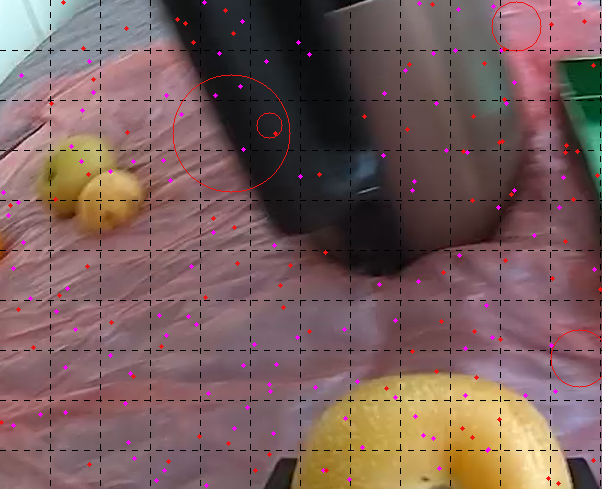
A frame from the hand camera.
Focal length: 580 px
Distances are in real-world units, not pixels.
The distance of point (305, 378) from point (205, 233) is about 159mm.
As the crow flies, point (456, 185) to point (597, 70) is 172mm.
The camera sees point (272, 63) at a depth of 184mm.
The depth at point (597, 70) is 350mm.
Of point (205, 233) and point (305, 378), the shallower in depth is point (305, 378).
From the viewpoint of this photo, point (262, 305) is 293mm away.
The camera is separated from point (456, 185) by 276mm.
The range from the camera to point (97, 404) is 280mm.
